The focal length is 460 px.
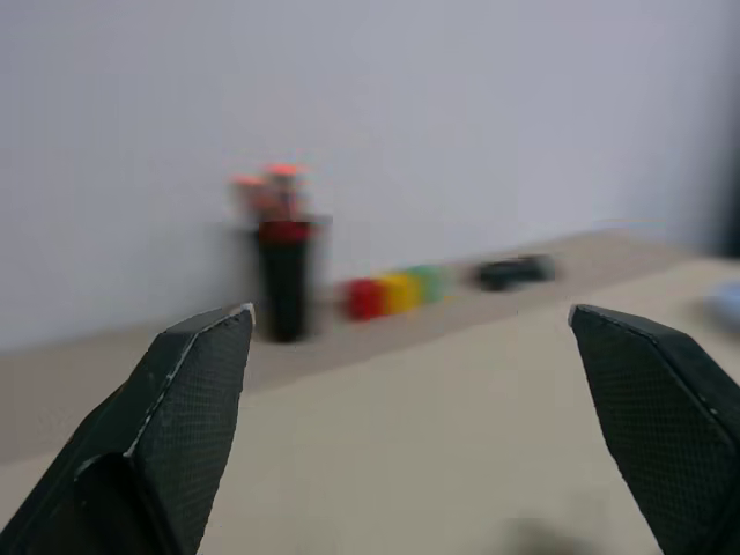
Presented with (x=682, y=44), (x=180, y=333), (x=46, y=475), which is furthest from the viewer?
(x=682, y=44)

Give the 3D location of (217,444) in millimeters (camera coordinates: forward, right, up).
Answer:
(80, -27, -29)

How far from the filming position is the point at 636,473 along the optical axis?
7.8 cm

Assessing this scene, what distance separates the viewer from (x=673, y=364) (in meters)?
0.069

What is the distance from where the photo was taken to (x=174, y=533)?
2.51 inches

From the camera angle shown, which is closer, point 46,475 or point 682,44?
point 46,475

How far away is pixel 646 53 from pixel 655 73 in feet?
0.143

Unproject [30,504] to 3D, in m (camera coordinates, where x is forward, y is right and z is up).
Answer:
(0.053, -0.040, -0.026)

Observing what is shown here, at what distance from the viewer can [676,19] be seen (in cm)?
80.8

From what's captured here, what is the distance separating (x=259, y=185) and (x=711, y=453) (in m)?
0.452

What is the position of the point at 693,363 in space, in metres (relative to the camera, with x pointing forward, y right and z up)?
(0.069, 0.050, -0.013)

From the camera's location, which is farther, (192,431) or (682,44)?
(682,44)

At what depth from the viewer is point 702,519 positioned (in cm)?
6.2

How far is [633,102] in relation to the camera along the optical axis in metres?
0.821

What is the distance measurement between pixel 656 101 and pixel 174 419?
102.9 cm

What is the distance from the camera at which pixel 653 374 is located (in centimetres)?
7.3

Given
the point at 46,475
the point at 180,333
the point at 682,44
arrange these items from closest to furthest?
1. the point at 46,475
2. the point at 180,333
3. the point at 682,44

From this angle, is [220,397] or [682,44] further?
[682,44]

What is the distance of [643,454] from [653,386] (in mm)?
13

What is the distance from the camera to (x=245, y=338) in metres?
0.101

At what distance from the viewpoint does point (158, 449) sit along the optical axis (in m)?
0.061

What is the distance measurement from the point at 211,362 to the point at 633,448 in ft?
0.247
